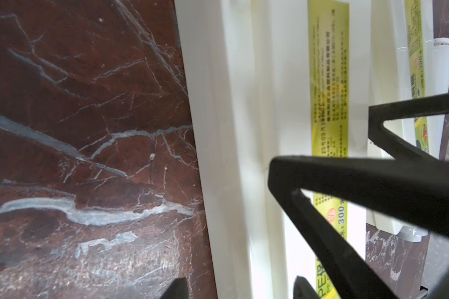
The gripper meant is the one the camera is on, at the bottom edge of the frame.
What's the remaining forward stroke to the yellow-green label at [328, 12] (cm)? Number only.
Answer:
6.1
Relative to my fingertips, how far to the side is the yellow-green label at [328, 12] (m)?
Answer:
0.043 right
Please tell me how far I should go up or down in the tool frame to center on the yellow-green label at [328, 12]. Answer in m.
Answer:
0.104 up
